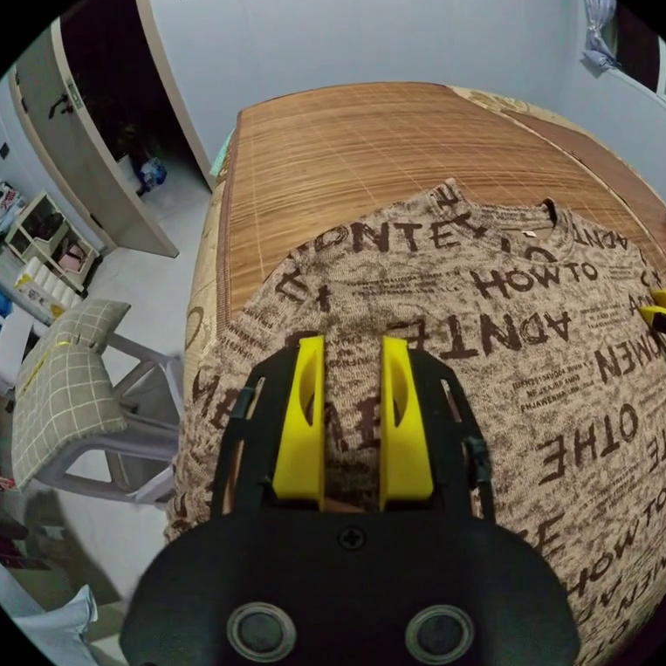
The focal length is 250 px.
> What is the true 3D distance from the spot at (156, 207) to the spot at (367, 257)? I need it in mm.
2680mm
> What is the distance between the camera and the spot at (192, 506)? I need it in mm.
Roughly 138mm.
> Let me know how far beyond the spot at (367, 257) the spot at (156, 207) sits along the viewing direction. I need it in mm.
Estimated 1652mm.
